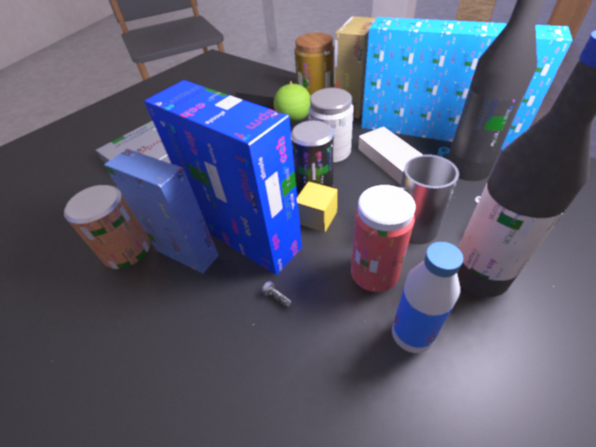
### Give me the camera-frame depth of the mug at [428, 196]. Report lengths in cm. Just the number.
43.4

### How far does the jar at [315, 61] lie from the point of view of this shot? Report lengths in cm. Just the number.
71.5

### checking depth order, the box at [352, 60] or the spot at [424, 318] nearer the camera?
spot at [424, 318]

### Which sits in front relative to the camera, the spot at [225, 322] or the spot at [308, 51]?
spot at [225, 322]

